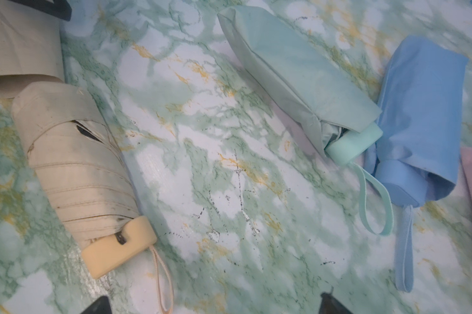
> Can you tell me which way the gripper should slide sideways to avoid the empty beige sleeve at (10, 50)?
Right.
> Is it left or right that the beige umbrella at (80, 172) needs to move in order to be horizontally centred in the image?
Right.
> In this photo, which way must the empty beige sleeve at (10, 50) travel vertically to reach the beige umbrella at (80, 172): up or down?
Down.
